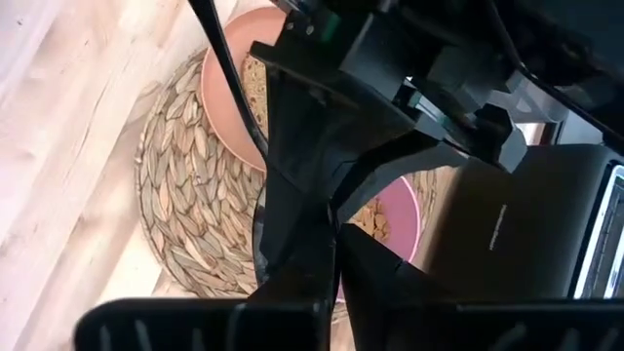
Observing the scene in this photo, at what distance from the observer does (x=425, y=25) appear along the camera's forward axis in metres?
0.088

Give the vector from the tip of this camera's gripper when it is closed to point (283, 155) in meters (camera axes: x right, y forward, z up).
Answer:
(-0.020, 0.010, 0.027)

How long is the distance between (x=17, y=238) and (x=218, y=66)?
25.1cm

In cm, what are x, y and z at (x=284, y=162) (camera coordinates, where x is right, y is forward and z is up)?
(-0.9, 11.9, 0.6)

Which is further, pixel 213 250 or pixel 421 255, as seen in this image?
pixel 421 255

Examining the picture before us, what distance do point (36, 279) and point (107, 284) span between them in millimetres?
59

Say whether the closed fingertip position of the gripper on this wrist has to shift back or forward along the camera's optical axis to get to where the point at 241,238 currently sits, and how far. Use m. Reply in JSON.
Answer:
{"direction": "forward", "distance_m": 0.246}

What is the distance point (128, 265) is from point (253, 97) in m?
0.219

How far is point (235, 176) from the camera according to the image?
351 mm

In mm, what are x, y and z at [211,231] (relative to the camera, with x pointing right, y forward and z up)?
(-106, 344, -58)

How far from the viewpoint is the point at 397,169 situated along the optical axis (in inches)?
4.79

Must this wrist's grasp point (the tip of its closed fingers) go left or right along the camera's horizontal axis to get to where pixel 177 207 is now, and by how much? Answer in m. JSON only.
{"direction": "left", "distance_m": 0.147}

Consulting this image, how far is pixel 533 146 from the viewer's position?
385 mm

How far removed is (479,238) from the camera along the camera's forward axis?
1.289 feet

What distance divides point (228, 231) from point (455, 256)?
0.292m

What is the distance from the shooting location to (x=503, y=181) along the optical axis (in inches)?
15.59

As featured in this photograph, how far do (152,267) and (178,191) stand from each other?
8.5 cm

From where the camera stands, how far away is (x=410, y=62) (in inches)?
3.72

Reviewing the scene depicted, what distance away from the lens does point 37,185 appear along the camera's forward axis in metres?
0.296

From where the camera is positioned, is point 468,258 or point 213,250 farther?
point 468,258

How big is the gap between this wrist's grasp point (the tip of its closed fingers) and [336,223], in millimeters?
10

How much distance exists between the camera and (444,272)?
0.419 meters

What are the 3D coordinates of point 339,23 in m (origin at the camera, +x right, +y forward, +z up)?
(0.009, 0.087, 0.043)

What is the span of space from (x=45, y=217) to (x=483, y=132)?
1.210 feet

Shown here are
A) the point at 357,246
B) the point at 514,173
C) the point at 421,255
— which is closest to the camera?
the point at 357,246

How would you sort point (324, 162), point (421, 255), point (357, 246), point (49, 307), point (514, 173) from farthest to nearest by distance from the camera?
point (421, 255)
point (514, 173)
point (49, 307)
point (324, 162)
point (357, 246)

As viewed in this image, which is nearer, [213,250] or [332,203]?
[332,203]
